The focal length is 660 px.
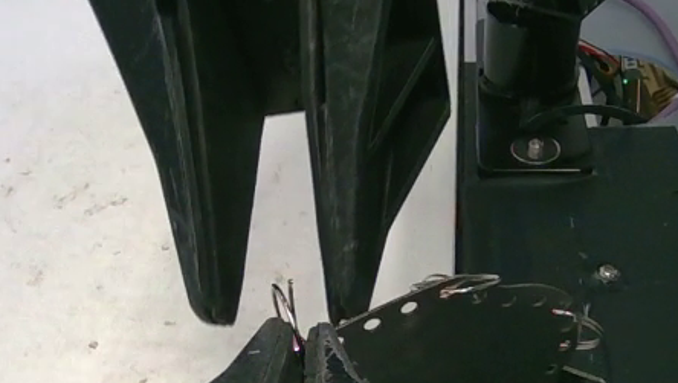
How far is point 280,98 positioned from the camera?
0.682ft

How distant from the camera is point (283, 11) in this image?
186 millimetres

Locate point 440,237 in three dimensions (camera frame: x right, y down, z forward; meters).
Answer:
(0.059, 0.028, 0.389)

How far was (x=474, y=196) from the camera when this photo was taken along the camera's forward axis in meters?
0.410

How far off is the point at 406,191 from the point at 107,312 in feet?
0.826

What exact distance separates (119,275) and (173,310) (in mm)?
50

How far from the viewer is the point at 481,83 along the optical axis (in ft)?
1.573

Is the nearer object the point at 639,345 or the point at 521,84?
the point at 639,345

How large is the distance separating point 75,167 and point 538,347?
40.7 centimetres

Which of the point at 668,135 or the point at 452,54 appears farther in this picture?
the point at 452,54

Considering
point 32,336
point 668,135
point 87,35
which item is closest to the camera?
point 32,336

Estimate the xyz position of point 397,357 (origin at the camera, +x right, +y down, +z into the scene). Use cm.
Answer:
(1.5, 4.2, 16.3)

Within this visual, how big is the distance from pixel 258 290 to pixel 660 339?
0.210 meters

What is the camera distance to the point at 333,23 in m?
0.148

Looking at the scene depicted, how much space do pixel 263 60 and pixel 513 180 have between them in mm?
257

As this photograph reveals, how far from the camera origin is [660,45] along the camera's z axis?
0.519 m

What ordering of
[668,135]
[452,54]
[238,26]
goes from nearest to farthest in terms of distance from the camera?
[238,26] → [668,135] → [452,54]

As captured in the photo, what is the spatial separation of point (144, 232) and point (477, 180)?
215mm

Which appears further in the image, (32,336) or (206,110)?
(32,336)

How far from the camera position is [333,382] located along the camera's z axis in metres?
0.100

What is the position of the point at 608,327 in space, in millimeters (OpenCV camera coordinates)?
(134, 68, 325)

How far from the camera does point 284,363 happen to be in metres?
0.113

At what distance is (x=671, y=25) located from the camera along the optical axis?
539mm
